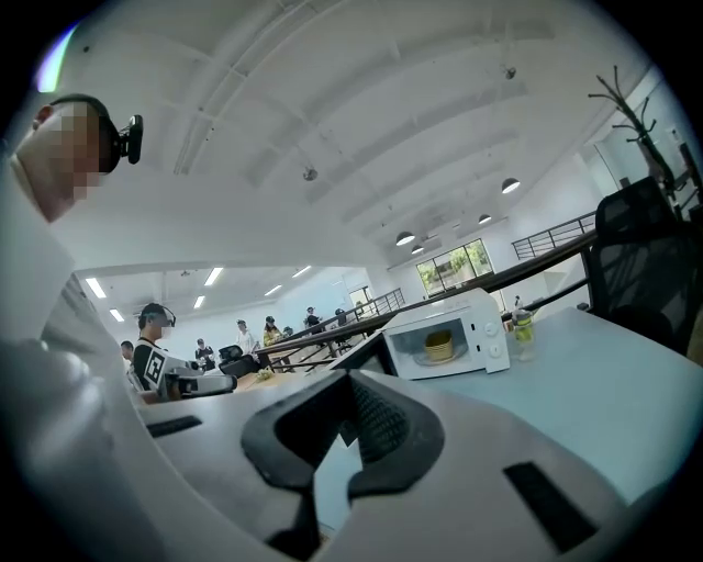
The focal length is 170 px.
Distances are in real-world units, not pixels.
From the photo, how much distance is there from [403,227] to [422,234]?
39.85 inches

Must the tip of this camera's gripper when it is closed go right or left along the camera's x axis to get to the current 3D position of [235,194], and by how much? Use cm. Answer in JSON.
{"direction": "left", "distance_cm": 165.7}

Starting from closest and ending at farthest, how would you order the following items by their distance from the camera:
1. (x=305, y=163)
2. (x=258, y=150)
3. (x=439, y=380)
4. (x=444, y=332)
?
(x=439, y=380) < (x=444, y=332) < (x=258, y=150) < (x=305, y=163)

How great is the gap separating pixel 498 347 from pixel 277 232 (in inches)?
117.29

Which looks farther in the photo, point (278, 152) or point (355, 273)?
point (355, 273)

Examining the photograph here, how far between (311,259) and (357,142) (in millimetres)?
2327

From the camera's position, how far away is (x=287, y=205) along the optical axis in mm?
2941

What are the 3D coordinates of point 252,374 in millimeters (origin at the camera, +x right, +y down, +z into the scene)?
(-1096, 1001, 1644)

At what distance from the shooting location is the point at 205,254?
155.1 cm

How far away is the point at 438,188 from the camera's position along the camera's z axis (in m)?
4.21

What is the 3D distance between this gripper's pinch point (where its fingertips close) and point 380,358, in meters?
0.56

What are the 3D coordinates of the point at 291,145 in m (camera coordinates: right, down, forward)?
(-0.821, -2.121, 1.950)

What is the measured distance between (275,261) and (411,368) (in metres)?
2.39

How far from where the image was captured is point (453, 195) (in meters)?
4.63

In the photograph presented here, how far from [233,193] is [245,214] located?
1.260ft

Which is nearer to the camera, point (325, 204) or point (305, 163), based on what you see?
point (305, 163)

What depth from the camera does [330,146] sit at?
226.2cm

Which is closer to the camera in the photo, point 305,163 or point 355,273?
point 305,163

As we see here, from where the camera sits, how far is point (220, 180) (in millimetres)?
1811

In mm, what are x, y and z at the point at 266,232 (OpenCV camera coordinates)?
(-1279, -891, 2411)

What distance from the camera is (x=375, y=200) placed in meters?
4.18

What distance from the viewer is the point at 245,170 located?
6.560ft

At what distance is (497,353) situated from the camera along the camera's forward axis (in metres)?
0.40

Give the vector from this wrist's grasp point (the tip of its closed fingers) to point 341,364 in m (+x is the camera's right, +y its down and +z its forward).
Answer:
(-0.010, 0.169, 0.348)

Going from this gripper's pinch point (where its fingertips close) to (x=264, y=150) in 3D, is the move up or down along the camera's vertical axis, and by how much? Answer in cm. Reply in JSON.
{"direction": "up", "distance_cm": 203.4}

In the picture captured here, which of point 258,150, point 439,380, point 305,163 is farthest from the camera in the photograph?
point 305,163

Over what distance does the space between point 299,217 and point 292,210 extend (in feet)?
0.67
